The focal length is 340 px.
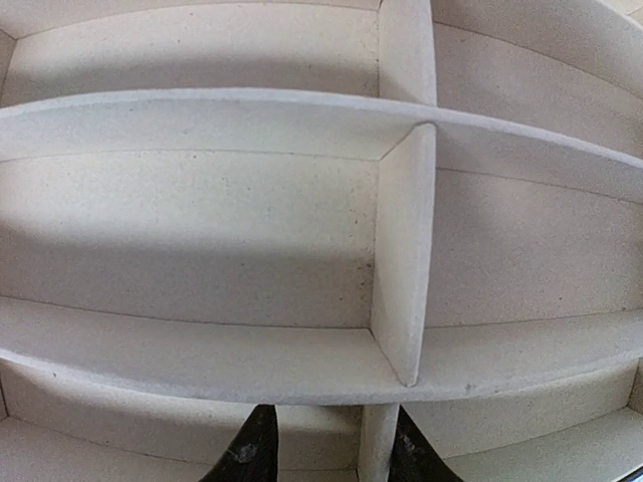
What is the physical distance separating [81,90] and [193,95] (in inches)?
2.82

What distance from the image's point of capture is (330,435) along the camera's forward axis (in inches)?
4.35

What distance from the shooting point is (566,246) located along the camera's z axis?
0.114 meters

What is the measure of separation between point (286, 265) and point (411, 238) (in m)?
0.044

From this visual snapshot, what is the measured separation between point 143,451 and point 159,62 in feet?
0.483

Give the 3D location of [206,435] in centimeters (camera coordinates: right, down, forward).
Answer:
(-4.3, 7.3, 10.8)

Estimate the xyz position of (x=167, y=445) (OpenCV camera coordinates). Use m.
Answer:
(-0.061, 0.081, 0.107)

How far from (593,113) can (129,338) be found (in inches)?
7.75

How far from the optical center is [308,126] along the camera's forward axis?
0.254 ft

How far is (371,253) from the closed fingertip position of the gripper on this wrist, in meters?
0.051

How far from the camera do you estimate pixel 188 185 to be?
0.100 metres

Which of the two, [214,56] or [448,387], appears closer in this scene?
[448,387]

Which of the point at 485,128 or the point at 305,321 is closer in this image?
the point at 485,128

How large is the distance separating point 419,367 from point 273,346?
4.0 cm

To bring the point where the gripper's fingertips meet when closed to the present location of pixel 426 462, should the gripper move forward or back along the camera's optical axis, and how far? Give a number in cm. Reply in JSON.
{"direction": "back", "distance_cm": 3.4}

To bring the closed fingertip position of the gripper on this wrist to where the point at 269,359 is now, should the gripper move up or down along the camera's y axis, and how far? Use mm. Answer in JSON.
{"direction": "up", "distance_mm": 21}

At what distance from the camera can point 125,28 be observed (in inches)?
3.68

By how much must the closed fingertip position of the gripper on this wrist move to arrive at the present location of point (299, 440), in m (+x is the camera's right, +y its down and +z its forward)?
(-0.010, 0.021, 0.017)

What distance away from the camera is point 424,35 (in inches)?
2.77

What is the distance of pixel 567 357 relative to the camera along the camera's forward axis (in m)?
0.079

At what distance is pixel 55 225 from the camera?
0.323 ft

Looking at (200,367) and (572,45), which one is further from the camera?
(572,45)

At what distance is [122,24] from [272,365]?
0.126m

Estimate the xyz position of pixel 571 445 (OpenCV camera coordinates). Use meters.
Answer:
(0.122, 0.102, 0.116)

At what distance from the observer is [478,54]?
0.349 ft
